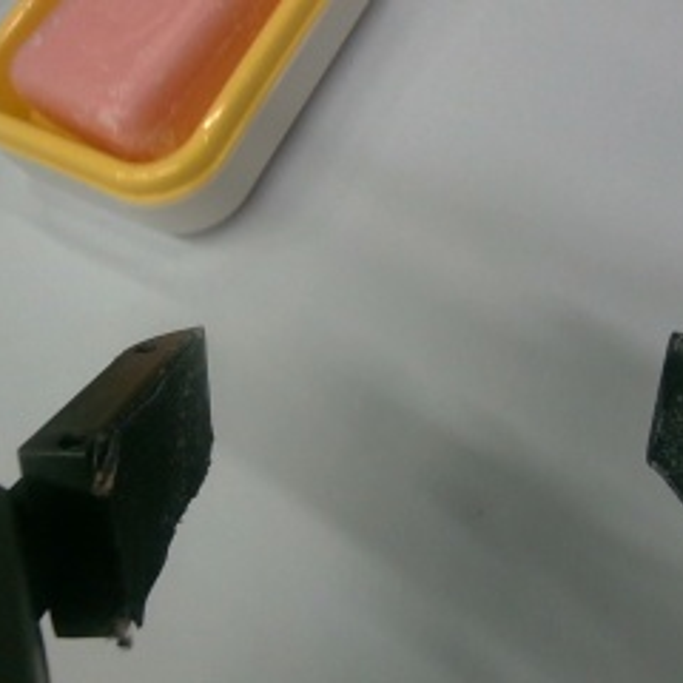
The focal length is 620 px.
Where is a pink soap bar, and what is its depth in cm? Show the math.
Position in the image: (123, 64)
Endpoints: (12, 81), (226, 81)
Size in pixels = 226 - 12 = 214 px
Real size: about 6.5 cm
Depth = focal length * real size / size in pixels = 620 * 6.5 / 214 = 18.8 cm
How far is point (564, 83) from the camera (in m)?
0.20
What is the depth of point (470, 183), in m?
0.19
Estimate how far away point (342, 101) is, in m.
0.21
